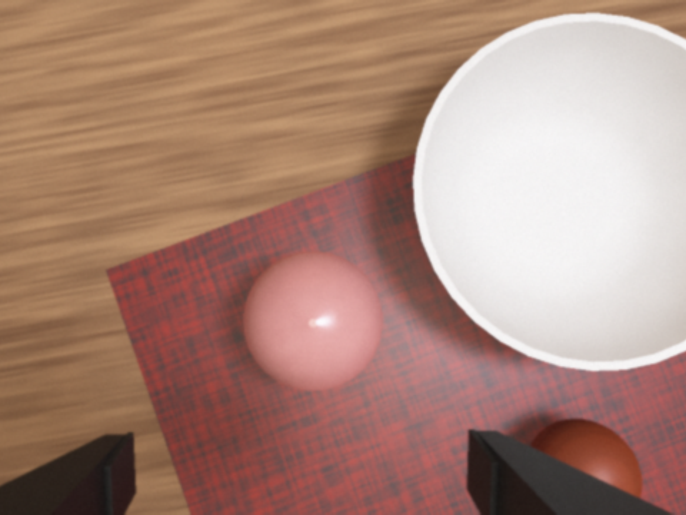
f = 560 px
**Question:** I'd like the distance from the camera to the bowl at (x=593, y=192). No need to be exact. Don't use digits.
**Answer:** Twenty-seven centimetres

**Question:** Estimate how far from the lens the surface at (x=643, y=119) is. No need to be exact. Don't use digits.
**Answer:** Twenty-six centimetres

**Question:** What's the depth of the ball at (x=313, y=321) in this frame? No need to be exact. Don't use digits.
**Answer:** Twenty centimetres

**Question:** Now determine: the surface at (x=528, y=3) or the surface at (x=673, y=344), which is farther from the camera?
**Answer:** The surface at (x=528, y=3)

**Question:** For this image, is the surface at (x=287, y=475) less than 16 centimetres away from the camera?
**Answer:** No

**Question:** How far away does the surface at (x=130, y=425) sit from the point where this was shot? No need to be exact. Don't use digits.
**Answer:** Twenty-five centimetres

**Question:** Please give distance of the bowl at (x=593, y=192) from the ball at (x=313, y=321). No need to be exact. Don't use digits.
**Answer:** Fifteen centimetres

